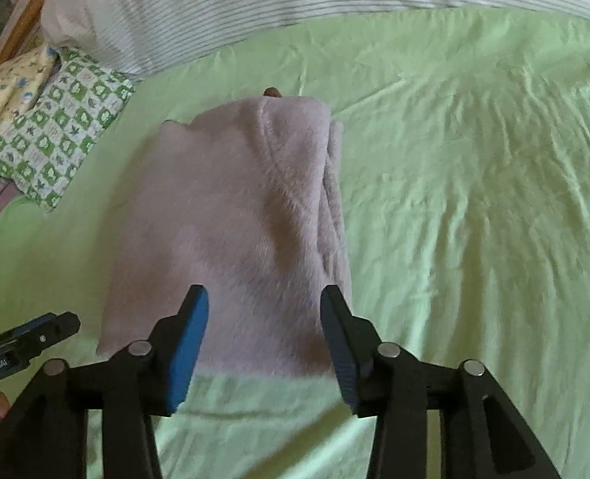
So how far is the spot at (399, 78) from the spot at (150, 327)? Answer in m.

0.358 m.

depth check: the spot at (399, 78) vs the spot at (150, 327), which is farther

The spot at (399, 78).

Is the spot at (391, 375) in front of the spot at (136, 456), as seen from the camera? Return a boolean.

False

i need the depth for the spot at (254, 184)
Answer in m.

0.229 m.

